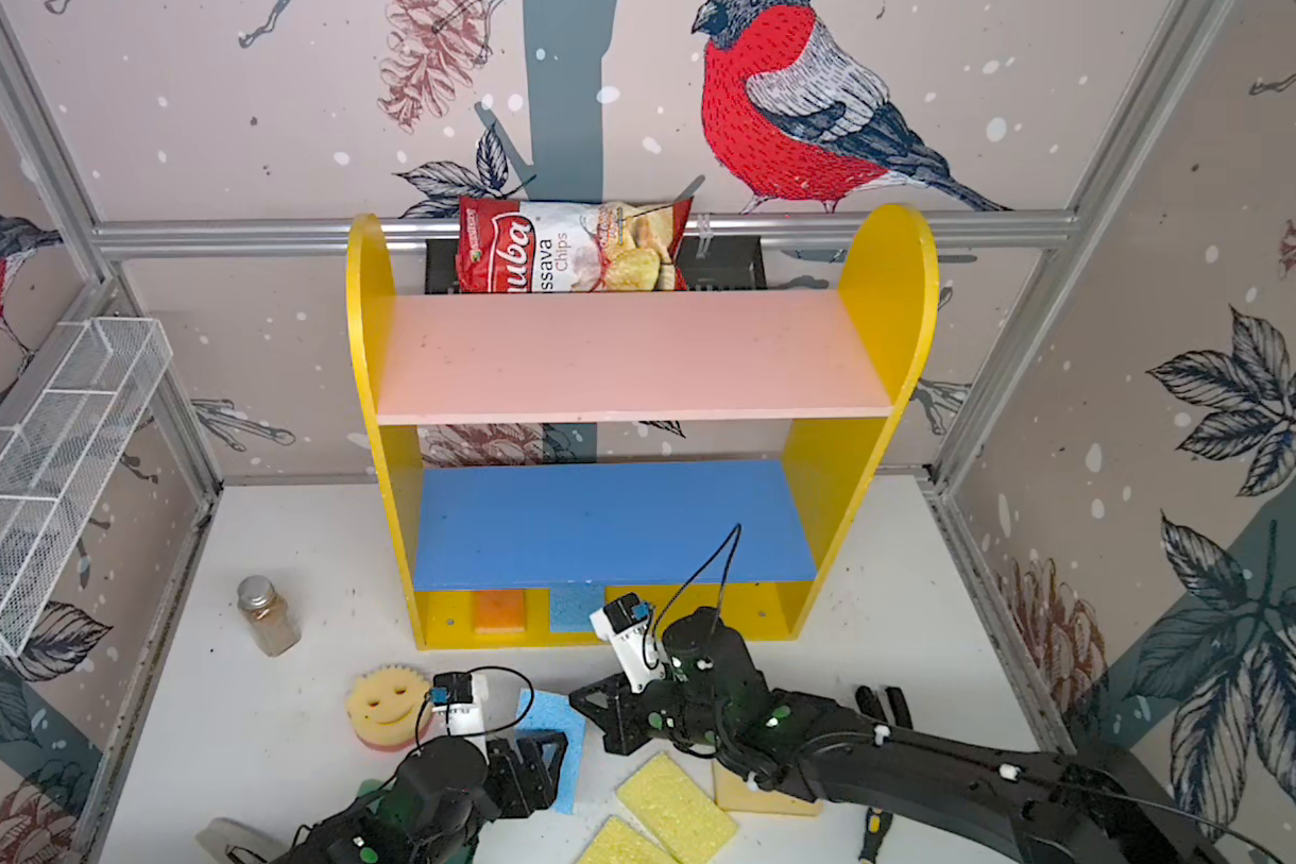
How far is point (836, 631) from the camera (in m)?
1.052
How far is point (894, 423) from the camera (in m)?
0.743
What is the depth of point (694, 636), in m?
0.677
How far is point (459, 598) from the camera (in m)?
1.061
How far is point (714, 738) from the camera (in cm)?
69.7
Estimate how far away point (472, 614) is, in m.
1.054
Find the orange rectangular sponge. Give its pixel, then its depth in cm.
(497, 612), 104.5 cm
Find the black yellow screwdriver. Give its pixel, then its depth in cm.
(875, 831), 85.4 cm
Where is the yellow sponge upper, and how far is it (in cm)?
(665, 797), 88.8 cm
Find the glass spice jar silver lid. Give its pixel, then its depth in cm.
(274, 624), 98.3 cm
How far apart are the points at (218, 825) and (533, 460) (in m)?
0.692
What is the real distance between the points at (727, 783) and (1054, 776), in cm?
45.7
